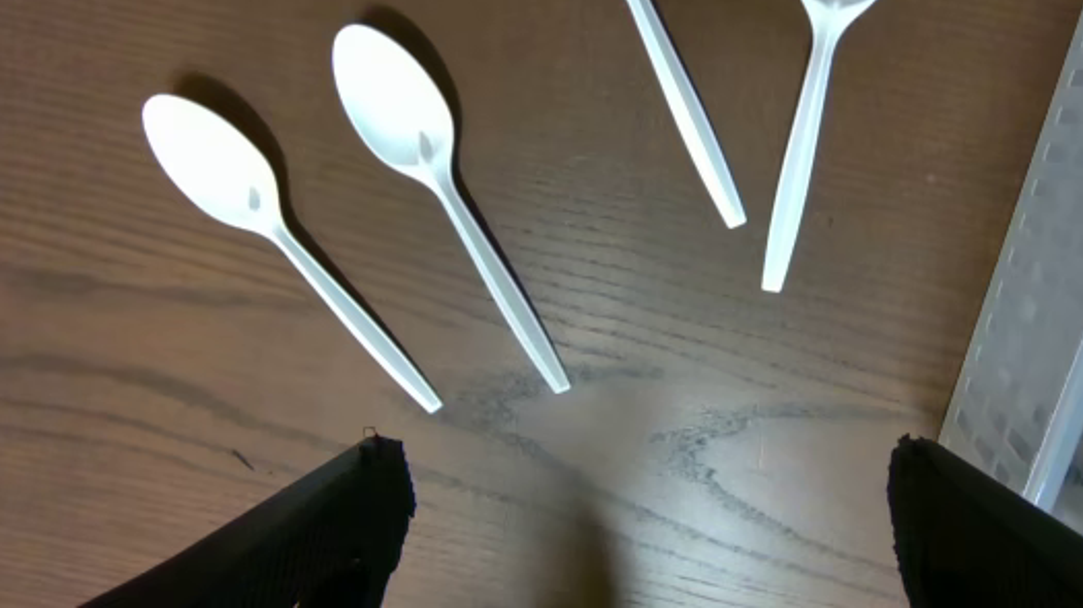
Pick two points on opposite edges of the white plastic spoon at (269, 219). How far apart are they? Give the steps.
Actual size ≈ 14.5 cm
Opposite edges: (149, 99), (409, 359)
Size in pixels = √((409 - 149)² + (359 - 99)²) = 368 px
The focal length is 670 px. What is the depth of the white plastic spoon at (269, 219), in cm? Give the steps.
Distance from the camera = focal length × actual size / size in pixels = 670 × 14.5 / 368 = 26.4 cm
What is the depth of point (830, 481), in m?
0.291
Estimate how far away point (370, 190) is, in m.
0.277
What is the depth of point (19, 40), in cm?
27.4
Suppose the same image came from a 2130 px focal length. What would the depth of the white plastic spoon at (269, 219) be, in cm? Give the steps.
Distance from the camera = focal length × actual size / size in pixels = 2130 × 14.5 / 368 = 83.9 cm
